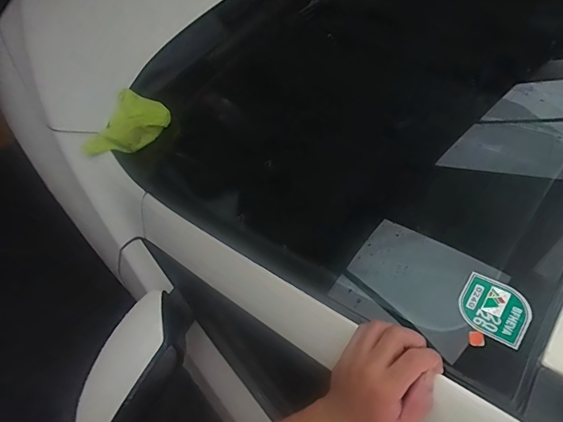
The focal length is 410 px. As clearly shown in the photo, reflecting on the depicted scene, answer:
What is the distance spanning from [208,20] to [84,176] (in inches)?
22.55

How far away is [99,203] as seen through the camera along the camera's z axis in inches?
40.77

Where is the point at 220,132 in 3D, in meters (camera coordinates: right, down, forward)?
(-0.206, -0.264, 1.375)

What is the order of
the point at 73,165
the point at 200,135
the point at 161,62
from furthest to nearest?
1. the point at 200,135
2. the point at 161,62
3. the point at 73,165

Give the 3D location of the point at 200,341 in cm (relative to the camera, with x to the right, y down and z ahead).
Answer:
(-19.4, 31.1, 97.1)

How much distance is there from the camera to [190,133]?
1228mm

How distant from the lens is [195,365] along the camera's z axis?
0.951m

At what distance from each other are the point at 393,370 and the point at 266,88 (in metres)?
1.234

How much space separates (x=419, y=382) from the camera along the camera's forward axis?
39.2cm

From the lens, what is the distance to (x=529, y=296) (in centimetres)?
41.1

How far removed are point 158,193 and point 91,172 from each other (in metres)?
0.185

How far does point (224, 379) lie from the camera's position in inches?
39.67

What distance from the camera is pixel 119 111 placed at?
2.942 feet

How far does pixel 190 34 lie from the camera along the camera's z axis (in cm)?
112.6

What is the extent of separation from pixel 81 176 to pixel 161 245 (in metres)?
0.301

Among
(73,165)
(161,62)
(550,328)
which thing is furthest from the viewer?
(161,62)

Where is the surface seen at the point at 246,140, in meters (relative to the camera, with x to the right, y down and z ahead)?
(-0.130, -0.260, 1.508)

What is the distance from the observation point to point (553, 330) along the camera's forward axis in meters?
0.385

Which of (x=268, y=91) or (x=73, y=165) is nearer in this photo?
(x=73, y=165)

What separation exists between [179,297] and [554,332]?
2.055ft

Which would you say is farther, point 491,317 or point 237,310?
point 237,310

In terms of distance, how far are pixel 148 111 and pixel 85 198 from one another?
0.289 metres

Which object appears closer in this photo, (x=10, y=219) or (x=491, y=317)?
(x=491, y=317)
